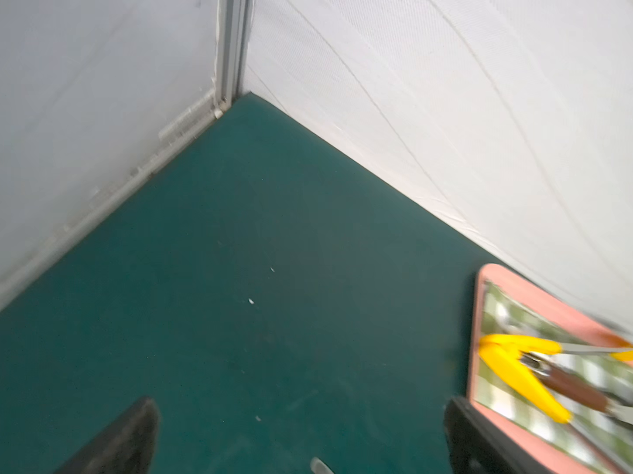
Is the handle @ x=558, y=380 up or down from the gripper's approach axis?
down
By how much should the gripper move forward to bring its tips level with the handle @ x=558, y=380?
6.3 in
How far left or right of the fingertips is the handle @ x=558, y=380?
right 10.9 in
